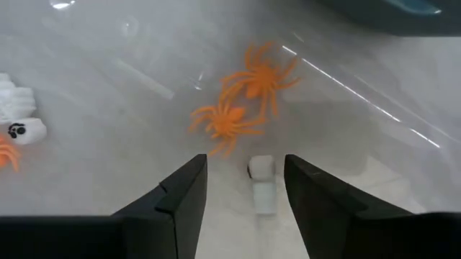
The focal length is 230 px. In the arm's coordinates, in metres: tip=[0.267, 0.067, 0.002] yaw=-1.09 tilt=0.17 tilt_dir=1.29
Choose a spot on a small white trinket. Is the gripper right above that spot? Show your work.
Small white trinket: pixel (262, 183)
Where the gripper would land: (251, 163)
Error right in the image ≈ 0.006 m
Error up in the image ≈ -0.011 m
Image right, in the arm's axes = (cos(yaw), sin(yaw)) = (cos(-1.09), sin(-1.09)) = (0.462, -0.887)
Image up, in the arm's axes = (-sin(yaw), cos(yaw)) = (0.887, 0.462)
Move = error right · image right + error up · image up = 0.006 · (0.462, -0.887) + (-0.011) · (0.887, 0.462) = (-0.007, -0.010) m
New position = tip + move = (0.267, 0.067) + (-0.007, -0.010) = (0.260, 0.057) m
Length of the move = √((-0.007)² + (-0.010)²) = 0.012 m
Lined up (within 0.02 m)? 0.012 < 0.02, so yes
